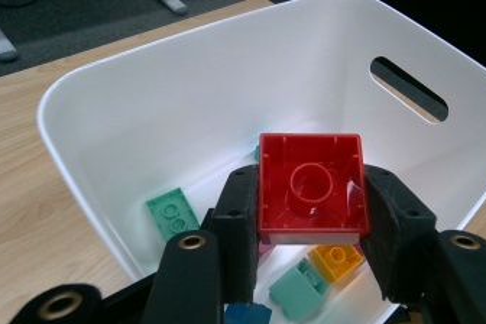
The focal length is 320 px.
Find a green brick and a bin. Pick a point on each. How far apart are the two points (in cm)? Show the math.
Green brick: at (171, 211), depth ~ 25.0 cm
Bin: at (151, 109), depth ~ 20.7 cm
Offset across the image ~ 7.3 cm
Depth offset = 25.0 - 20.7 = 4.3 cm
Straight-line distance = sqrt(offset across the image**2 + depth offset**2) = sqrt(7.3**2 + 4.3**2) = 8.5 cm
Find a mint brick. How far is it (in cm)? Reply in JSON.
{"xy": [298, 287], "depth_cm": 23.6}
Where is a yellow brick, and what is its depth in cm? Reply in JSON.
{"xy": [337, 259], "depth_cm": 25.3}
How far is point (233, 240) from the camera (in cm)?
7.4
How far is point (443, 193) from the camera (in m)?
0.267
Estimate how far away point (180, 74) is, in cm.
20.5
